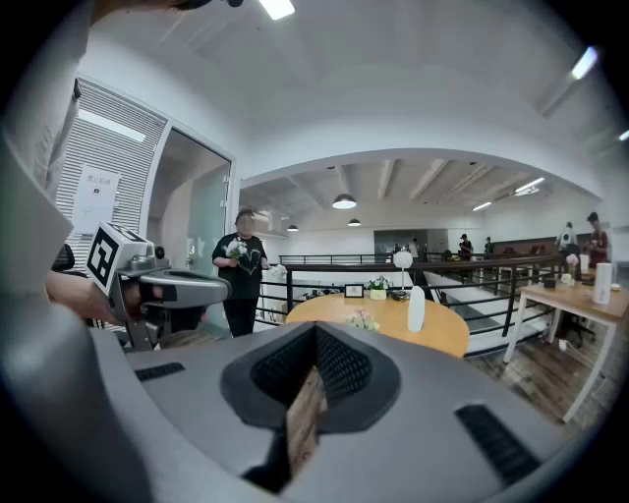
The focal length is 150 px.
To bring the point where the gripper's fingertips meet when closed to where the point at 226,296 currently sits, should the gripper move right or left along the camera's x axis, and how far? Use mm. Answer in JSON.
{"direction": "left", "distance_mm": 96}

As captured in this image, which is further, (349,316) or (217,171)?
(217,171)

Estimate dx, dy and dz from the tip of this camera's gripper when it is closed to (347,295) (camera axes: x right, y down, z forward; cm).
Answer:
(25.5, 30.1, 100.5)

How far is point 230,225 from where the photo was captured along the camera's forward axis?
5.341ft

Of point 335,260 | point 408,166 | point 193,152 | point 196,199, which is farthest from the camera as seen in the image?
point 335,260

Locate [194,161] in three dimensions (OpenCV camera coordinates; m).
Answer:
(-1.381, -1.006, 1.246)

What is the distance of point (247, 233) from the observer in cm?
145.6

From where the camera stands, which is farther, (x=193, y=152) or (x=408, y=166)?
(x=408, y=166)

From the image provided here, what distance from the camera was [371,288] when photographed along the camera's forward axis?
1033mm

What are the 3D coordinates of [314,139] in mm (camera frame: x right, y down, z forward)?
(-20, -1313, 1504)

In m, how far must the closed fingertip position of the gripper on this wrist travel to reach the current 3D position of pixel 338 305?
0.932

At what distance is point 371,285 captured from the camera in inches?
40.54

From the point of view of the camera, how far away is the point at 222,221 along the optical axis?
5.177 ft

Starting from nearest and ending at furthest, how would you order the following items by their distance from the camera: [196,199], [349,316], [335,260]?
1. [349,316]
2. [196,199]
3. [335,260]

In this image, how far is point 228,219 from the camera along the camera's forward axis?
5.231ft

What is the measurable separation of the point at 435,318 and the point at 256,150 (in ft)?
8.483

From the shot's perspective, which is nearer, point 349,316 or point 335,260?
point 349,316

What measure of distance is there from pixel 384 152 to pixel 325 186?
3659mm

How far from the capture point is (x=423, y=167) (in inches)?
138.59

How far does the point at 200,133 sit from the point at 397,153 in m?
2.173

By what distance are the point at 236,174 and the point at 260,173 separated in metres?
0.343

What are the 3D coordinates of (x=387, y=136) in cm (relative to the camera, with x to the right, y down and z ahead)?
(75.4, -119.5, 123.0)

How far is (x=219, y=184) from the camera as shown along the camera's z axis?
5.319ft

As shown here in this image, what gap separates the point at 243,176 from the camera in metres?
1.797

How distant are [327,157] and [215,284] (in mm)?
1668

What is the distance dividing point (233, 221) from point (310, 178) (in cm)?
323.1

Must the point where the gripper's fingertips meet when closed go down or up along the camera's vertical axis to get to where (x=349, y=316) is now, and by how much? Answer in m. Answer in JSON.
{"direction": "down", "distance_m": 0.238}
